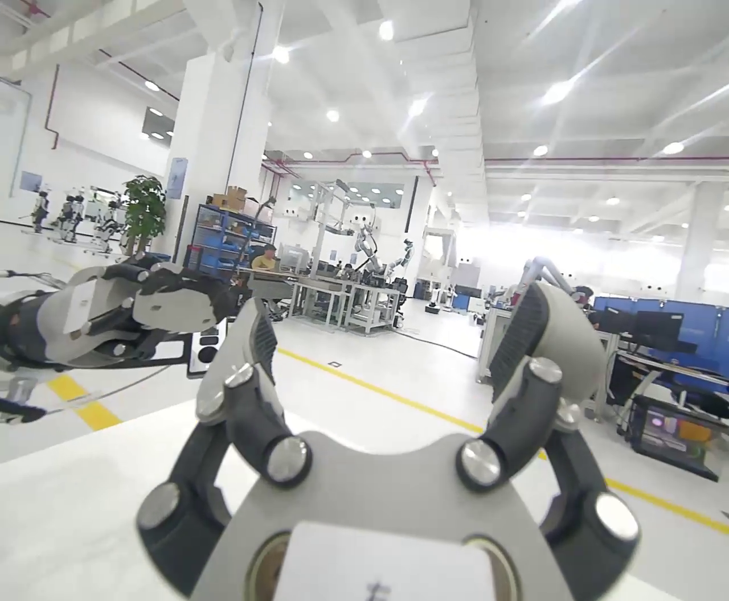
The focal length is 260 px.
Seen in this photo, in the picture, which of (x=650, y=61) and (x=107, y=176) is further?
(x=107, y=176)

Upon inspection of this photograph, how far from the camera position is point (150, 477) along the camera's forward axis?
355 millimetres

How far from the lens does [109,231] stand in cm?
476.2

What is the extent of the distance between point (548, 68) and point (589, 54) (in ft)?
1.573

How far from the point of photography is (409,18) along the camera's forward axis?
3.549m

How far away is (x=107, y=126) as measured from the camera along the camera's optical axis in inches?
202.37

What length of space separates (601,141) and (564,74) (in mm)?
1542

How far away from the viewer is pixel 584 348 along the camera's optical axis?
0.076 m

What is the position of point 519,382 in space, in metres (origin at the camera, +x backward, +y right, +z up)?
(-0.070, 0.037, -0.028)

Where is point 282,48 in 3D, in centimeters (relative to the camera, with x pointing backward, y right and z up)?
(-451.6, -183.9, 414.5)

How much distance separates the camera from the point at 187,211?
4.057m

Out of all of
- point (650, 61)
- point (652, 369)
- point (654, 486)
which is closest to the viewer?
point (654, 486)

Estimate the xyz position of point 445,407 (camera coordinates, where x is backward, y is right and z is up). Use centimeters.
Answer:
(-220.1, 51.7, -109.9)

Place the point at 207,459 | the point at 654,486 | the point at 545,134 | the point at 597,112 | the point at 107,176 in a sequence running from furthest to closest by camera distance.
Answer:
the point at 107,176
the point at 545,134
the point at 597,112
the point at 654,486
the point at 207,459

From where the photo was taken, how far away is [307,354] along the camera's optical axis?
274.2cm

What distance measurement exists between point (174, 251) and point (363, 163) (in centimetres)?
481.8

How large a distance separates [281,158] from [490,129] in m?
5.254

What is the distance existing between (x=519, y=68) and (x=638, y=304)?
372.6 centimetres

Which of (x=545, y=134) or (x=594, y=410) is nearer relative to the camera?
(x=594, y=410)

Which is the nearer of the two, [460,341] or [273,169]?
[460,341]

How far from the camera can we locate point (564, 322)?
0.257ft

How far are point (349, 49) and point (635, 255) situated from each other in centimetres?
685.9

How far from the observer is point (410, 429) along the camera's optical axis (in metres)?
1.773
